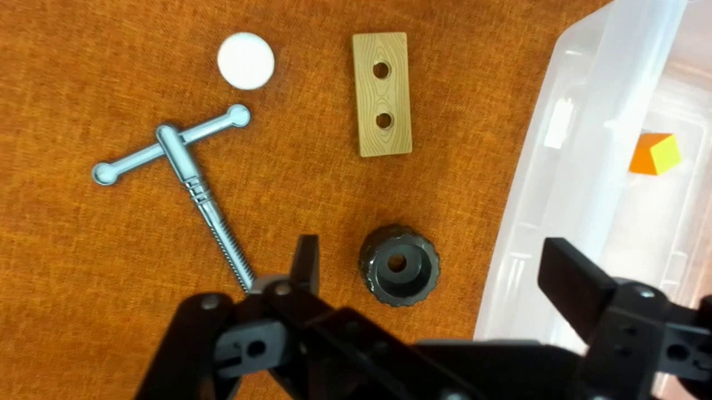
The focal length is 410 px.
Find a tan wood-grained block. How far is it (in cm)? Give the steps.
Pixel: (382, 94)
Edges: (379, 33), (385, 155)
Span in the image = √((385 − 379)² + (155 − 33)²) = 122 px
Physical span ≈ 8.4 cm
Distance from the camera = focal length × physical span ÷ span in the image = 410 × 8.4 ÷ 122 = 28.2 cm
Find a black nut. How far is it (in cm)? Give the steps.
Pixel: (414, 265)
Edges: (399, 226), (399, 306)
Span in the image = 306 − 226 = 80 px
Physical span ≈ 5.9 cm
Distance from the camera = focal length × physical span ÷ span in the image = 410 × 5.9 ÷ 80 = 30.2 cm
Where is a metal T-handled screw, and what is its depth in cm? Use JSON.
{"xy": [203, 194], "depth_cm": 27.3}
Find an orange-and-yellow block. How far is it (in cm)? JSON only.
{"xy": [656, 154], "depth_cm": 31.1}
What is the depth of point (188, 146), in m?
0.274
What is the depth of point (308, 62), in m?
0.286
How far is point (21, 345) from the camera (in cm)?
27.8
